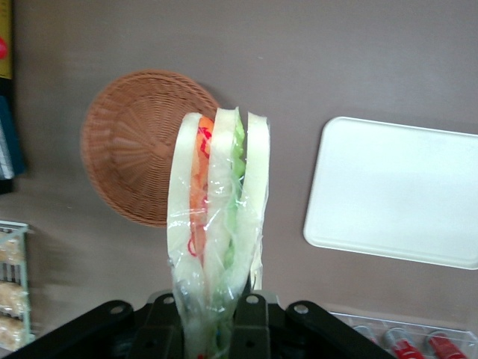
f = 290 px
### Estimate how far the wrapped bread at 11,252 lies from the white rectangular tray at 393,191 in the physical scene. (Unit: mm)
About 819 mm

